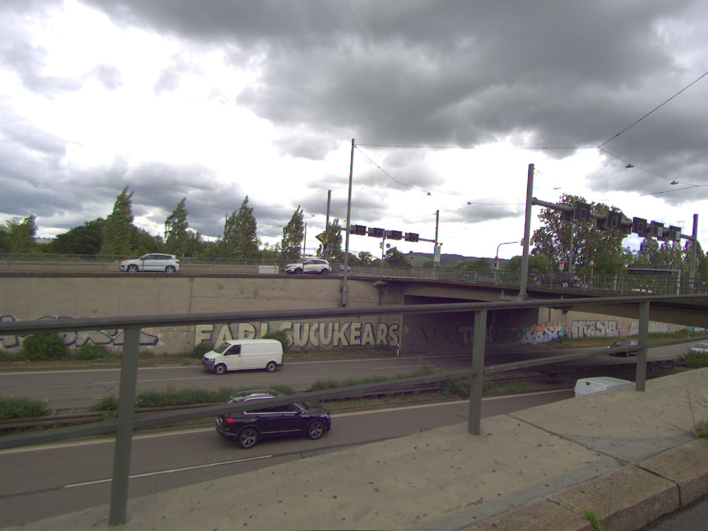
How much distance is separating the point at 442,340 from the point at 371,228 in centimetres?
2154

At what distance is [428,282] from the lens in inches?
1532

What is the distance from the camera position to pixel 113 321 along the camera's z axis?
29.6 meters

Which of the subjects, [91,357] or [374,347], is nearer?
[91,357]

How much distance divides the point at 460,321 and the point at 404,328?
25.1ft

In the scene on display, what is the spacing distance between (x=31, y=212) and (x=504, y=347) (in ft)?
150

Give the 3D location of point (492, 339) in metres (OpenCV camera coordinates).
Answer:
(15.62, 8.00, 49.52)

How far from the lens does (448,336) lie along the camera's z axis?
45.7 meters

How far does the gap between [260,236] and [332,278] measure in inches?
828

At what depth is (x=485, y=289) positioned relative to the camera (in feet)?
111

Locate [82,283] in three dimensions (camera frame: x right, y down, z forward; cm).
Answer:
(-1799, 115, 2858)

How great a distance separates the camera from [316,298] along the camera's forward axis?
37.7 m

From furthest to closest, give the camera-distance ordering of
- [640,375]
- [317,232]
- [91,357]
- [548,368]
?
[317,232], [640,375], [548,368], [91,357]

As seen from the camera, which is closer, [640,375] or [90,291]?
[90,291]

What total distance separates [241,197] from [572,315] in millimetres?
45939

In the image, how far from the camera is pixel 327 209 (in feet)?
189

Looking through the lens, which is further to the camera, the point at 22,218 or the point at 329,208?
the point at 329,208

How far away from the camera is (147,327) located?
101ft

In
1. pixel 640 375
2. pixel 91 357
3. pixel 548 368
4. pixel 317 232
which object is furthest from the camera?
pixel 317 232

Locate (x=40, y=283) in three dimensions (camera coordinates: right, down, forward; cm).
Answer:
(-1996, 109, 2739)

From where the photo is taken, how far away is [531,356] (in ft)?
132

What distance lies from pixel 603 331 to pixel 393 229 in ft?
108

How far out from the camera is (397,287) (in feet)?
138
